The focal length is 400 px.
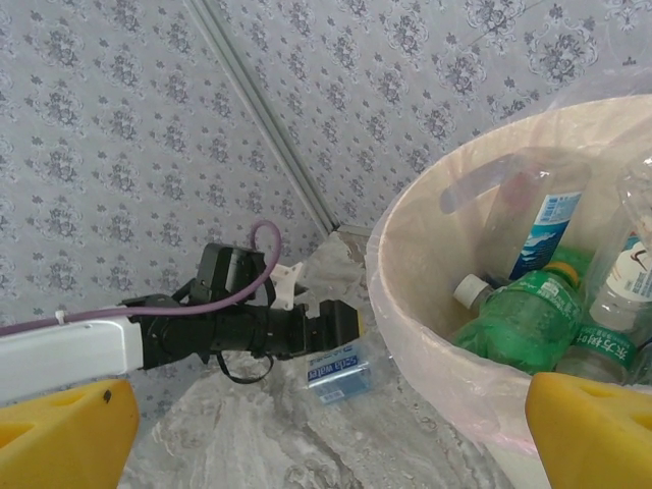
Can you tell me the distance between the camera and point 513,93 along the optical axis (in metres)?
0.470

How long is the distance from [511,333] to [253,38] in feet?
2.159

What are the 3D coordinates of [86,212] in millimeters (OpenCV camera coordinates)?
(-390, -53, 638)

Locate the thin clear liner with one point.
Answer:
(408, 337)

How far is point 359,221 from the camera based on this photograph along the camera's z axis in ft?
2.958

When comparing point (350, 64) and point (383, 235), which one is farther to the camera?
point (350, 64)

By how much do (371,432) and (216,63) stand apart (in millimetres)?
680

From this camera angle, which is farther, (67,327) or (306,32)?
(306,32)

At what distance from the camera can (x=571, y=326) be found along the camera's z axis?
0.902 ft

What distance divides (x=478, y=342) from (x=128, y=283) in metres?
0.625

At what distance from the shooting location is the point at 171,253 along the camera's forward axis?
0.741 meters

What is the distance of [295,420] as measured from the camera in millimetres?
582

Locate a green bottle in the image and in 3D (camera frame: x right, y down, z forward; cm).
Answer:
[514, 321], at (12.4, 5.1, 26.2)

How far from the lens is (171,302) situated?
16.36 inches

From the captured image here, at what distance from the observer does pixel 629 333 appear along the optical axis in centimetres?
28.1

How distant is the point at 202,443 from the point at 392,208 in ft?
1.716

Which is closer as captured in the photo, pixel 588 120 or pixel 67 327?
pixel 588 120

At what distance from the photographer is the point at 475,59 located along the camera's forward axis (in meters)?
0.470

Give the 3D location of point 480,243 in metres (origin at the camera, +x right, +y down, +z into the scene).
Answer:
(0.154, -0.001, 0.401)
